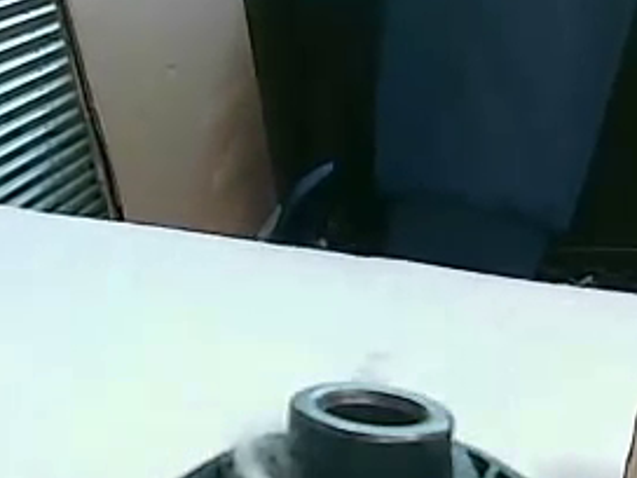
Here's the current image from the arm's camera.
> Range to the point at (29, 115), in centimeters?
~124.3 cm
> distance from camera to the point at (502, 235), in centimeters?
~49.8 cm
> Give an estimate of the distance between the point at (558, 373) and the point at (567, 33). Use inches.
~6.4 in
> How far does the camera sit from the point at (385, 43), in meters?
~0.503 m
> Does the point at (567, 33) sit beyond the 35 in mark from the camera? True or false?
False
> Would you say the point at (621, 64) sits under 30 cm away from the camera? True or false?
False
